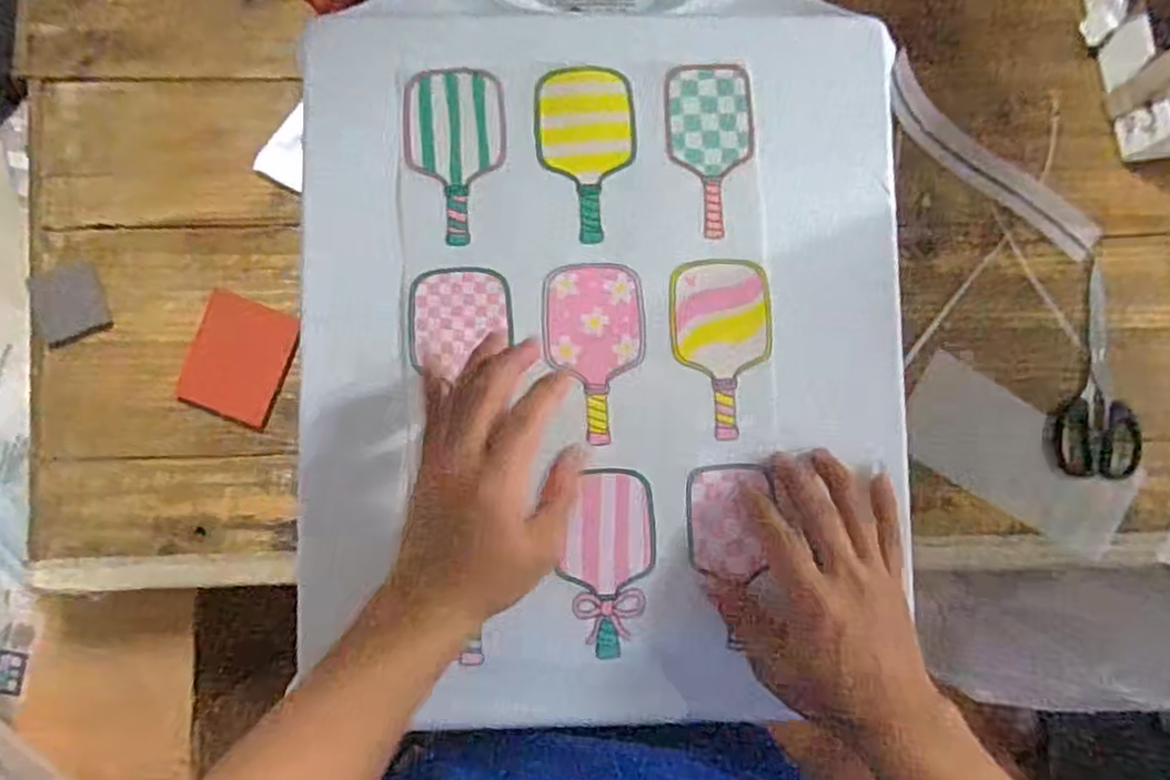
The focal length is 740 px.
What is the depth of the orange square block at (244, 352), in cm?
59.0
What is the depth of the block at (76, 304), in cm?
58.4
